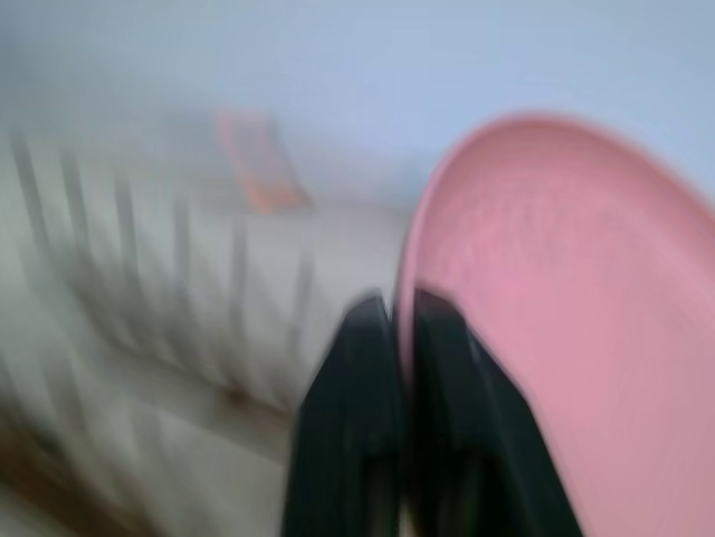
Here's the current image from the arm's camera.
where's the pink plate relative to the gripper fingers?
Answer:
Its edge is between the two black gripper fingers.
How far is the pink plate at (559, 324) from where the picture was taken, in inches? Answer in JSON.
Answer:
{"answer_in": 5.9}
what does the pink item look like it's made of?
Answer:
It looks like smooth plastic or glazed ceramic, hard to tell which from this view.
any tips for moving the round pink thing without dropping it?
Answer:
Keep a firm, steady pinch on the rim and move slowly, since the smooth surface could slip or swing.
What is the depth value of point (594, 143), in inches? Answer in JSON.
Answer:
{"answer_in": 6.6}
